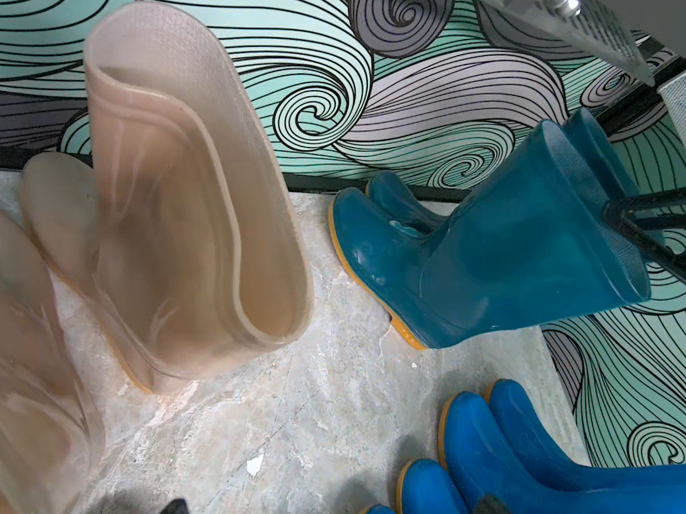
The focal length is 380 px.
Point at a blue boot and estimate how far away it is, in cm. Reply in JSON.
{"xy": [520, 263], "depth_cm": 36.0}
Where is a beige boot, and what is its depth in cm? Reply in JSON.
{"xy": [182, 182], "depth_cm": 17.3}
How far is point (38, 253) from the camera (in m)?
0.34
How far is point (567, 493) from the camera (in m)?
0.40
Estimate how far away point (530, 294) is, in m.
0.37
